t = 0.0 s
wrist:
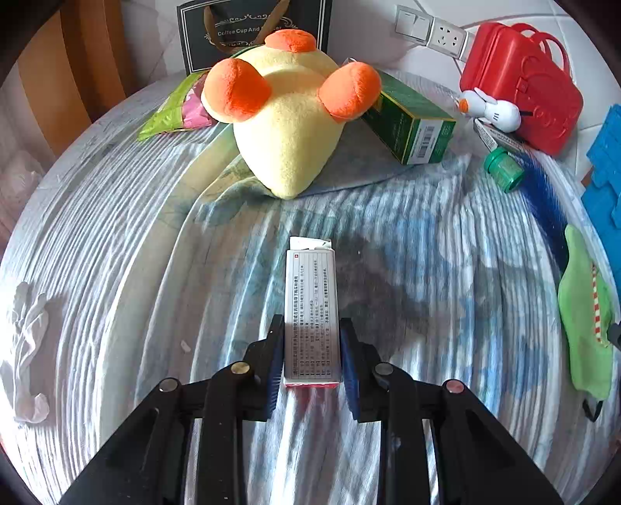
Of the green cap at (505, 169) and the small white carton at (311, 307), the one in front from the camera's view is the small white carton.
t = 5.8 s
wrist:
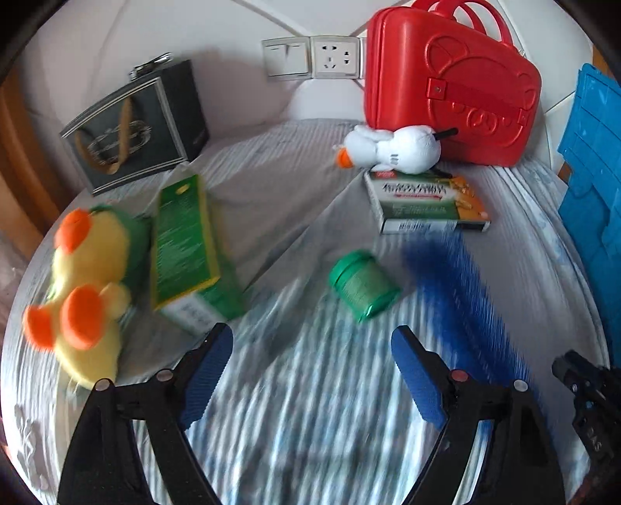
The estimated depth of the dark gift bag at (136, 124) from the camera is 9.9 inches.
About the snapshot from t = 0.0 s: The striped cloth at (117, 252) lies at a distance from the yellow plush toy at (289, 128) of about 6.0 inches.
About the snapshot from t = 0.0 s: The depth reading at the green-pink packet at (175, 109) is 7.4 inches.
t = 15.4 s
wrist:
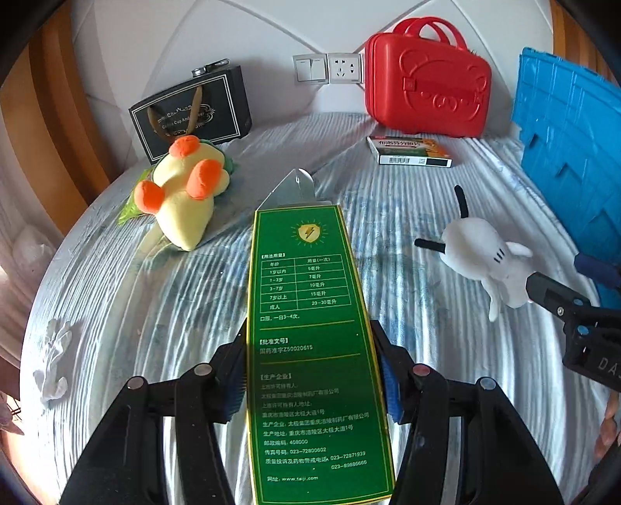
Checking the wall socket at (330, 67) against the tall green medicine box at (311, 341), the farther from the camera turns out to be the wall socket.
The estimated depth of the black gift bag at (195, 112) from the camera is 15.7 inches.
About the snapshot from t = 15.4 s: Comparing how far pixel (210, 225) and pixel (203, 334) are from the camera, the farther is pixel (210, 225).
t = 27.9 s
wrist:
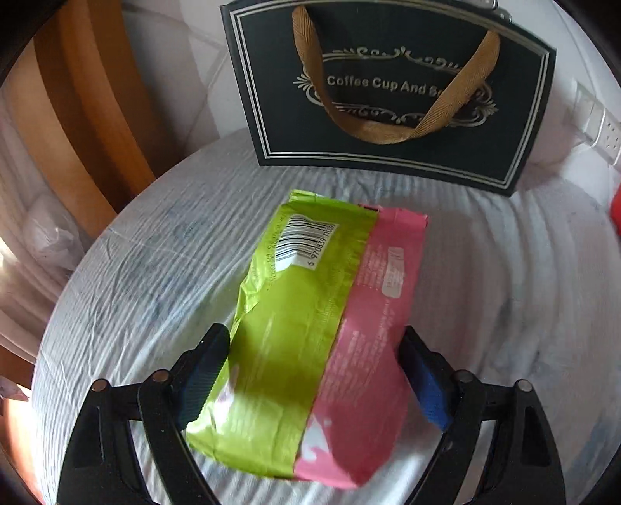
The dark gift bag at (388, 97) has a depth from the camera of 5.7 inches.
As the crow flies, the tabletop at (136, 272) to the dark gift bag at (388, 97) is 10.1 inches.
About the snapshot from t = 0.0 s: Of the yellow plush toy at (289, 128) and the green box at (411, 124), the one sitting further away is the green box.
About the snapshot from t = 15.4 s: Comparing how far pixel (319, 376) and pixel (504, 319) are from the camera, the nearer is pixel (319, 376).
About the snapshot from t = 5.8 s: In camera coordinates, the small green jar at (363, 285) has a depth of 6.2 inches.
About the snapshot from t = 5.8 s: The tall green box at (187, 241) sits 6.4 inches from the camera.
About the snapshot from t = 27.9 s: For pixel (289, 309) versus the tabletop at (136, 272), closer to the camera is pixel (289, 309).
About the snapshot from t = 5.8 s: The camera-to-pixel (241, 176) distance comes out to 11.7 inches.
